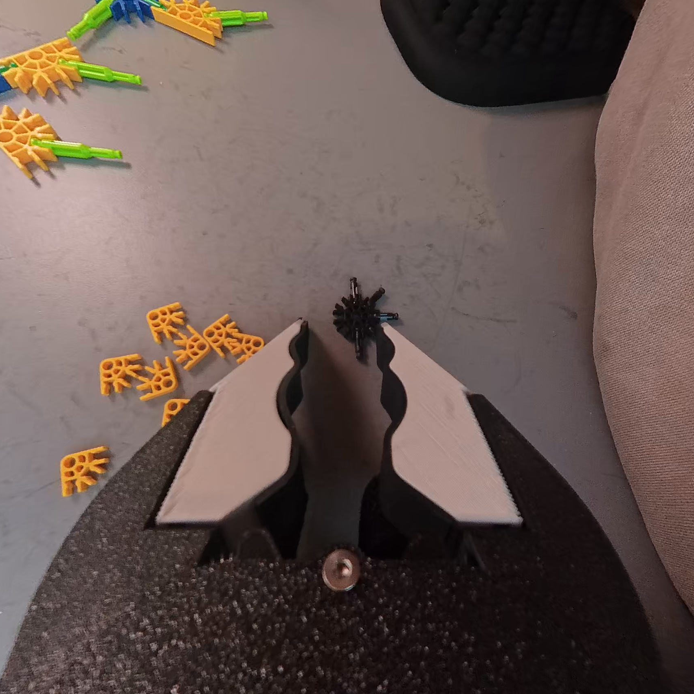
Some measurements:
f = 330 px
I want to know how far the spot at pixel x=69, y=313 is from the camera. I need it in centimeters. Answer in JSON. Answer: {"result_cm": 14.2}
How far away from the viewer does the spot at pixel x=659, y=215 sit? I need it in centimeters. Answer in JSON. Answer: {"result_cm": 14.5}
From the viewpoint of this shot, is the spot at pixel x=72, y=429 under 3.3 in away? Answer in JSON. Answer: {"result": false}
